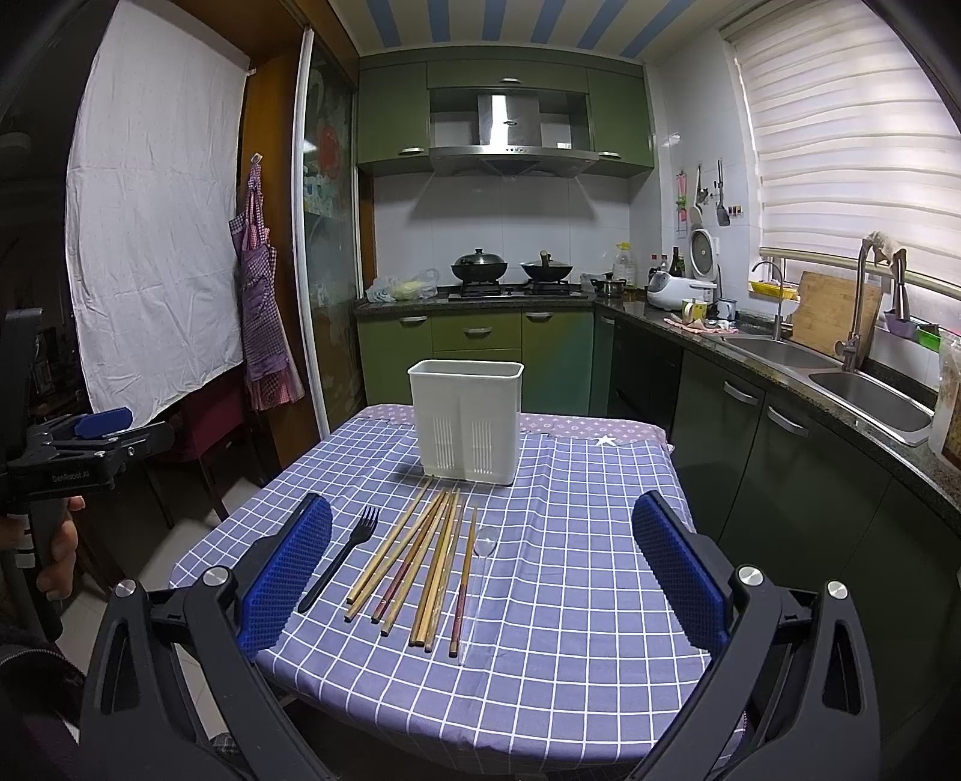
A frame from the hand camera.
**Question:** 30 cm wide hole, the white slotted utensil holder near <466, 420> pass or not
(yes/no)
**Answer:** Yes

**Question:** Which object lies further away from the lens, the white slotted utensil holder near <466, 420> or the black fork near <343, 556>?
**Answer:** The white slotted utensil holder

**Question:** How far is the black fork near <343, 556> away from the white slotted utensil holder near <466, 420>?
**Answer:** 23 cm

